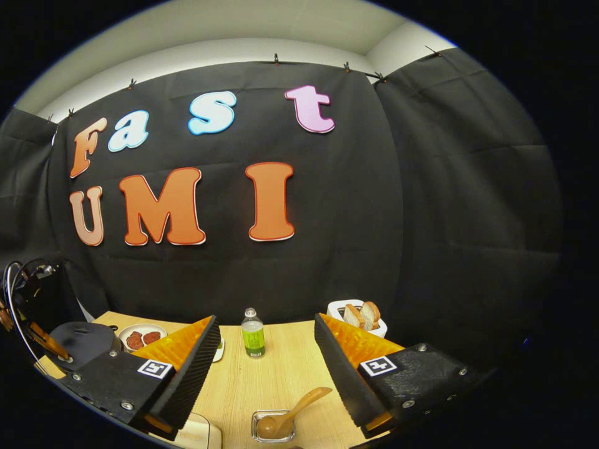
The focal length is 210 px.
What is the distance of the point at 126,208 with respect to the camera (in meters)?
0.568

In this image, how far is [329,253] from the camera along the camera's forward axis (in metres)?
0.758

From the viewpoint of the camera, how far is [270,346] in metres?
0.539

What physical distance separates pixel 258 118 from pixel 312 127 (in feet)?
0.725

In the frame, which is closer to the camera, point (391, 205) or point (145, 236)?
point (145, 236)

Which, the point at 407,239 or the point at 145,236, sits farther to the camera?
the point at 407,239

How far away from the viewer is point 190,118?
60.3 cm

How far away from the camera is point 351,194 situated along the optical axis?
2.530 ft

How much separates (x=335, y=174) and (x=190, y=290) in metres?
0.771

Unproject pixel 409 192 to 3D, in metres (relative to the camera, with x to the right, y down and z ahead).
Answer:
(0.503, -0.162, 0.793)

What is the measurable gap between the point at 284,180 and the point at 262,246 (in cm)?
27.9

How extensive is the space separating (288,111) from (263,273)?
740 mm

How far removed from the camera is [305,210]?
28.69 inches

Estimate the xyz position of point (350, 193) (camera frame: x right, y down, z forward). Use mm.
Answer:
(208, -138, 770)

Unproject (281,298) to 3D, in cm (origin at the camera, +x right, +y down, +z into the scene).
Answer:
(-6.1, 32.8, 73.2)

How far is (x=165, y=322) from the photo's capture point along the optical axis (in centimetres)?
60.5

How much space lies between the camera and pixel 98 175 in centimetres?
50.8

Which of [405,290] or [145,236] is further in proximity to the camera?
[405,290]

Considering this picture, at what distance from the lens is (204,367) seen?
3.16 inches

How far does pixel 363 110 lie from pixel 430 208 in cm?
58.9

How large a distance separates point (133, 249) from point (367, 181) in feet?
3.356
